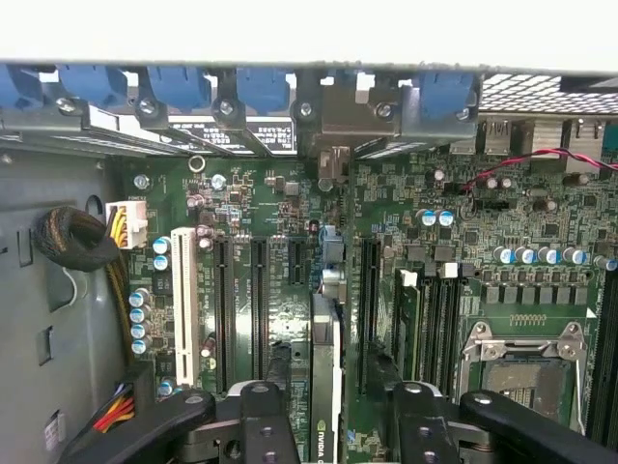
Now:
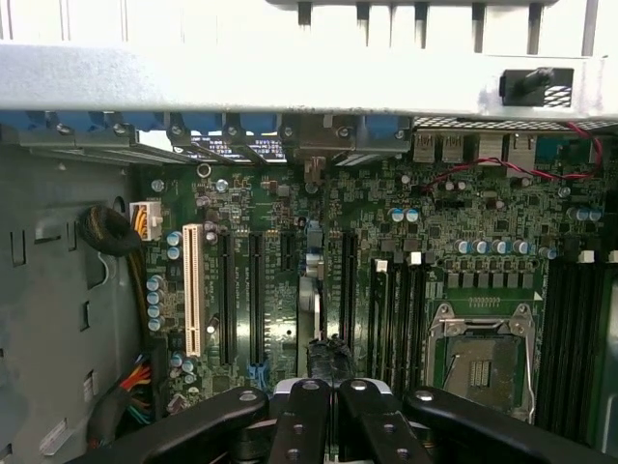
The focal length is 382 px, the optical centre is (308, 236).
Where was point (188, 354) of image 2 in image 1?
[179, 382]
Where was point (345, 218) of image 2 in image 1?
[365, 221]
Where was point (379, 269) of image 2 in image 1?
[407, 283]
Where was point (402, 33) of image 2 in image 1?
out of view
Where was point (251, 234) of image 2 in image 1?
[253, 240]
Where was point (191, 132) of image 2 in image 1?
[169, 111]
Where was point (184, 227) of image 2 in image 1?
[173, 232]
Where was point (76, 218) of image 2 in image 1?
[31, 225]
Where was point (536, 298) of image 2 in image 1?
[589, 315]
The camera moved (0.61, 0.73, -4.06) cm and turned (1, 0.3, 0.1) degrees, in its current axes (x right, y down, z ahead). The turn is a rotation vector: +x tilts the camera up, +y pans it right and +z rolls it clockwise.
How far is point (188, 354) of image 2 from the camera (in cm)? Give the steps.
In image 1: (179, 382)
Lens distortion: small
Corrected for the turn = (179, 382) rotated by (-1, -0.3, -0.1) degrees = (176, 390)
Parallax in y = 390 − 354 = 36 px
Pixels from centre = 390 − 236 = 154 px
Depth = (focal length × move down − pixels from centre × move ahead) / parallax = (382 × 0.73 − 154 × (-4.06)) / 36 = (278.86 − (-625.24)) / 36 = 904.1 / 36 = 25.1 cm
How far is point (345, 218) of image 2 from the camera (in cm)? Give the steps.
In image 1: (365, 221)
Lens distortion: small
Corrected for the turn = (365, 221) rotated by (-1, -0.3, -0.1) degrees = (363, 228)
Parallax in x = 363 − 345 = 18 px
Pixels from centre = 363 − 308 = 55 px
Depth = (focal length × move right − pixels from centre × move ahead) / parallax = (382 × 0.61 − 55 × (-4.06)) / 18 = (233.02 − (-223.3)) / 18 = 456.32 / 18 = 25.4 cm
